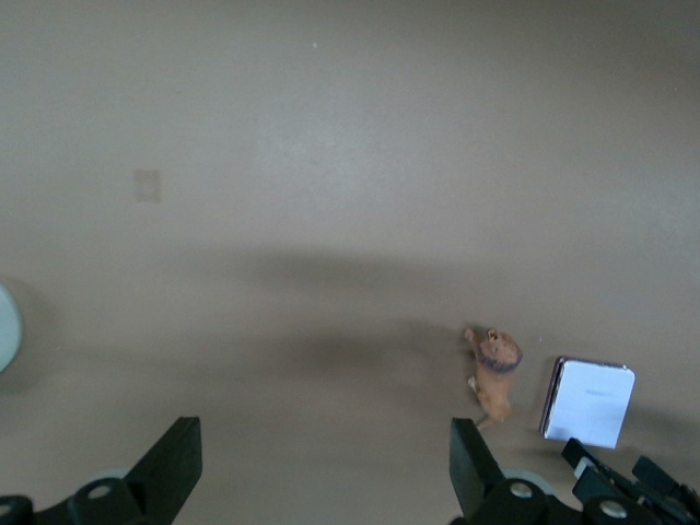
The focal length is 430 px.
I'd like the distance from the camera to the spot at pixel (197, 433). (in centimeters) 14.8 cm
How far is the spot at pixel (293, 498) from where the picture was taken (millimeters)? 440 mm
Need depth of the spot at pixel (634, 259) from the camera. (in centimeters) 42.2 cm
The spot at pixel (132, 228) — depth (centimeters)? 38.9 cm
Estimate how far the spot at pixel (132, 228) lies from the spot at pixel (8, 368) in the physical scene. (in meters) 0.184 m
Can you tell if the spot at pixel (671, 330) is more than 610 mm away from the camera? nope
